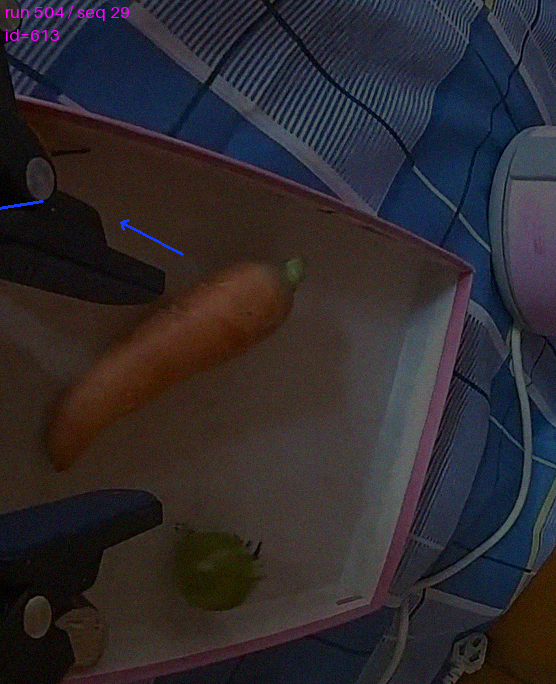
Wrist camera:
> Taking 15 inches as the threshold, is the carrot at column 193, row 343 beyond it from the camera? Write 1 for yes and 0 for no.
0
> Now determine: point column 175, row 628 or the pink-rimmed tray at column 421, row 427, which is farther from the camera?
The pink-rimmed tray at column 421, row 427
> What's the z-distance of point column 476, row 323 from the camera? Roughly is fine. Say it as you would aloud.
Twelve inches
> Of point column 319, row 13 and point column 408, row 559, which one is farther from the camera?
Point column 408, row 559
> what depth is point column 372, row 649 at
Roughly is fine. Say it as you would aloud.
Twelve inches
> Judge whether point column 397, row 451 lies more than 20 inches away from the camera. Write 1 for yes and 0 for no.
0
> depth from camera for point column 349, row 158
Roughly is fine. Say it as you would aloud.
Nine inches
